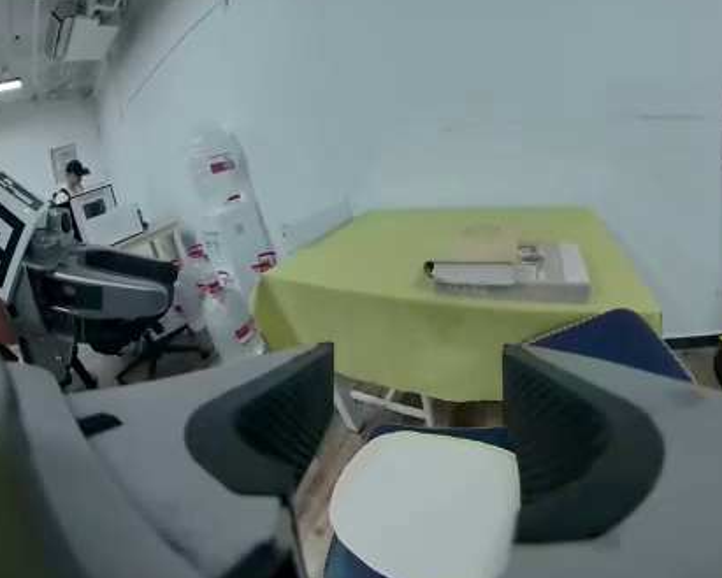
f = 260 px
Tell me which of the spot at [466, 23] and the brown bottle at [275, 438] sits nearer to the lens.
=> brown bottle not found
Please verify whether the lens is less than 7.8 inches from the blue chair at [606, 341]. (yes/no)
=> no
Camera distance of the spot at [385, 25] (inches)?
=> 30.5
